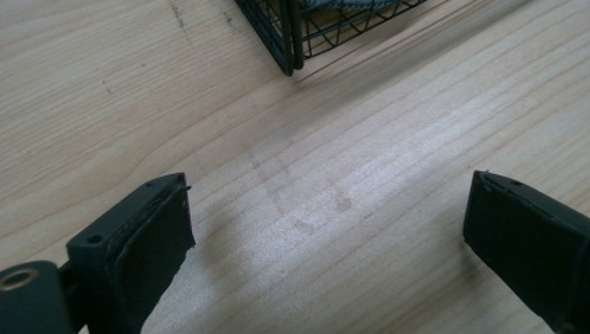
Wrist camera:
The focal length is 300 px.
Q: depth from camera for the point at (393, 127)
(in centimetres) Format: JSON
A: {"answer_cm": 11.5}
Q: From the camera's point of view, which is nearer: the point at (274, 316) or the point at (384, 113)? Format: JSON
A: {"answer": "point at (274, 316)"}
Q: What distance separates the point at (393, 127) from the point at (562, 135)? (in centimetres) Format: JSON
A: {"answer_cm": 6.0}
